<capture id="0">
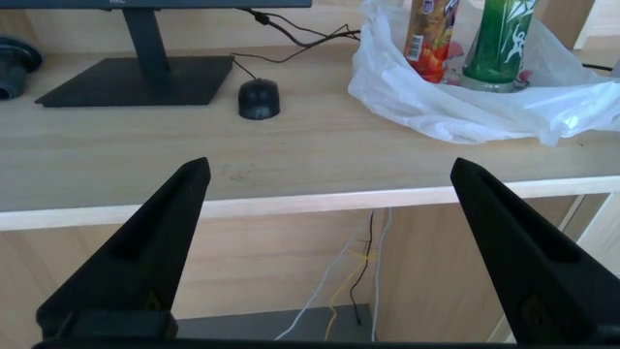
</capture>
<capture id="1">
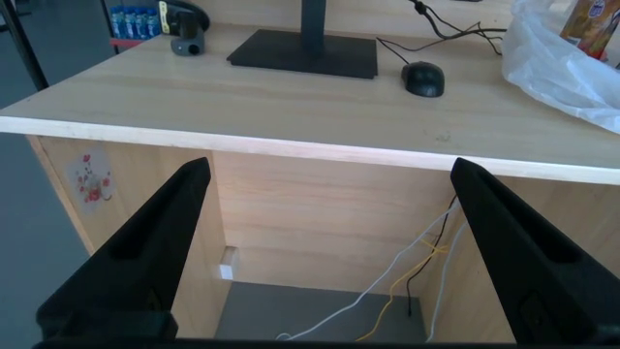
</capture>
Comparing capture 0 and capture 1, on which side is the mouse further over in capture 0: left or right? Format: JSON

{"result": "left"}

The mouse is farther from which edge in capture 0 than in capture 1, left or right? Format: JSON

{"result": "right"}

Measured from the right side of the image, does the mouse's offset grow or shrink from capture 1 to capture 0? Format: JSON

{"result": "grow"}

